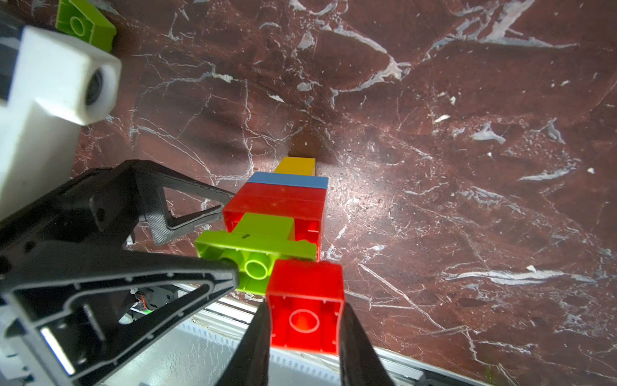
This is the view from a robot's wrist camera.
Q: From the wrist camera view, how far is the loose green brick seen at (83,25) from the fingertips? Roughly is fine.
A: approximately 0.28 meters
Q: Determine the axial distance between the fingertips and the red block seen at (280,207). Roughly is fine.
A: approximately 0.06 meters
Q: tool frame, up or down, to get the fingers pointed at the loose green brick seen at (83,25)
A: up
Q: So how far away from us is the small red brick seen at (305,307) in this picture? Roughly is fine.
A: approximately 0.09 meters
